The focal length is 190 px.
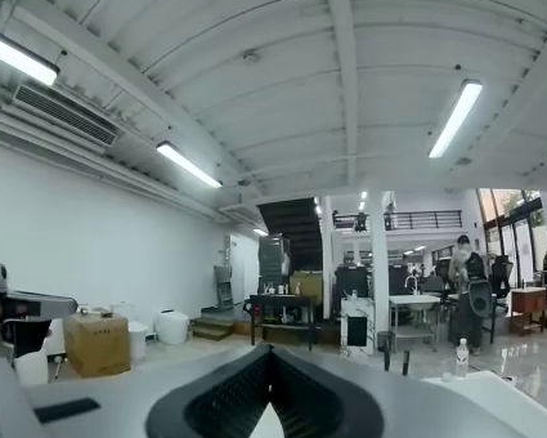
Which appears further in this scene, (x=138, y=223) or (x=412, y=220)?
(x=412, y=220)

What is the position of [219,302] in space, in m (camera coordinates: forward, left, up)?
(4.206, 1.291, -1.931)

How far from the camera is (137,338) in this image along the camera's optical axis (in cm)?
191.4

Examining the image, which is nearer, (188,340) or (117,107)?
(117,107)

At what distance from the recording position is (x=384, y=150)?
255.9 cm

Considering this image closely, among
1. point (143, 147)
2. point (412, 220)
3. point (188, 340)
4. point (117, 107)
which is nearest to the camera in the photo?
point (117, 107)

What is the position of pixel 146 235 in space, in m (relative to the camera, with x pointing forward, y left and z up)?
(3.001, 2.192, -0.217)

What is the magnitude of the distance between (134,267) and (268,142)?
278.8cm

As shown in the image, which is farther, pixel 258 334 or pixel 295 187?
pixel 295 187

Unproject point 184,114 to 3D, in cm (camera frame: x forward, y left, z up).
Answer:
(194.3, 95.0, 116.7)

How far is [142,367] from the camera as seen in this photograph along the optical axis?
1.65m

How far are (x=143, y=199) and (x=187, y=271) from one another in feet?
5.51

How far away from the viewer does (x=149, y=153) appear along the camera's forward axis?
2.58 meters

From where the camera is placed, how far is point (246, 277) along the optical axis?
5.99 metres

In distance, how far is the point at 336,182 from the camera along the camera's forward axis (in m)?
3.54

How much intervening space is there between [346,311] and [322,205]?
7.810ft

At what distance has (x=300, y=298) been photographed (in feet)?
8.76

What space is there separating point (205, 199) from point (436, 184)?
178.31 inches

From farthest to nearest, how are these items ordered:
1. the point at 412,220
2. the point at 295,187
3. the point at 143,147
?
1. the point at 412,220
2. the point at 295,187
3. the point at 143,147

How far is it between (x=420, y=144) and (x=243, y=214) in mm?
3818

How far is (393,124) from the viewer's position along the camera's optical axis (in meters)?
2.07

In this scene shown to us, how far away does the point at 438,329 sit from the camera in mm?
2045

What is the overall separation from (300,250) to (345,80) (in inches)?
154.19
